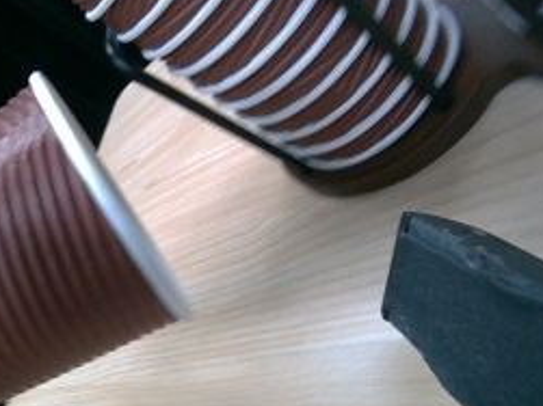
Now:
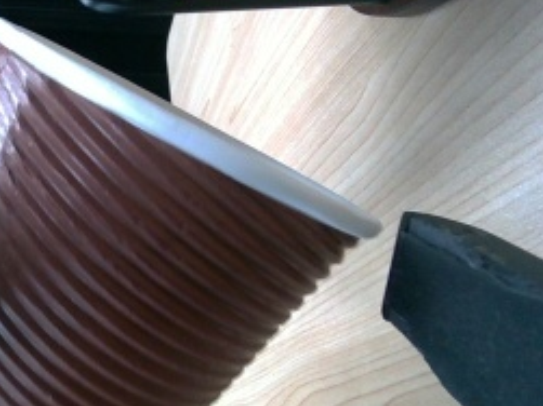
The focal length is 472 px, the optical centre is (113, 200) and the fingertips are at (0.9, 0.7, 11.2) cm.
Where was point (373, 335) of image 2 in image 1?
out of view
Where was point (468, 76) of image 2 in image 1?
[330, 253]
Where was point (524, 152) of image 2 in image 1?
[338, 320]
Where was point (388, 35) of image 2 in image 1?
[294, 195]
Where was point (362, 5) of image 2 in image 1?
[291, 165]
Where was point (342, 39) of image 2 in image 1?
[264, 179]
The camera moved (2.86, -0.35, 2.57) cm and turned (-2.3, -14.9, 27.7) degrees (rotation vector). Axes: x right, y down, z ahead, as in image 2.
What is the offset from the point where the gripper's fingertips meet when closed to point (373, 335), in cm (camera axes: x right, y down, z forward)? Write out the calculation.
Match in image 1: out of view, so can't triangulate
Depth by eye ≈ 20.1 cm
Right of the camera = (x - centre x) × depth / focal length = (373 - 113) × 20.1 / 472 = 11.1 cm
Down from the camera = (y - centre y) × depth / focal length = (335 - 200) × 20.1 / 472 = 5.7 cm
From the fingertips = (right, down, depth) - fingertips = (11.1, 5.7, 20.1) - (0.9, 0.7, 11.2) = (10.2, 5.0, 8.9) cm
Would closing now pinch that exact spot? no
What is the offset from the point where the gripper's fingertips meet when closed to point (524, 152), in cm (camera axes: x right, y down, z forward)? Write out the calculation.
Match in image 1: (338, 320)
Lens distortion: small
Without the rotation = (338, 320) rotated by (2.3, 14.9, -27.7) degrees = (542, 149)
Shift in x = 542 - 524 = 18 px
Pixels from centre = 542 - 113 = 429 px
Depth = (focal length × move right - pixels from centre × move ahead) / shift = (472 × 2.86 - 429 × 2.57) / 18 = (1349.92 - 1102.53) / 18 = 247.39 / 18 = 13.7 cm
Right of the camera = (x - centre x) × depth / focal length = (524 - 113) × 13.7 / 472 = 11.9 cm
Down from the camera = (y - centre y) × depth / focal length = (152 - 200) × 13.7 / 472 = -1.4 cm
From the fingertips = (right, down, depth) - fingertips = (11.9, -1.4, 13.7) - (0.9, 0.7, 11.2) = (11.0, -2.1, 2.5) cm
Would closing now pinch that exact spot? no
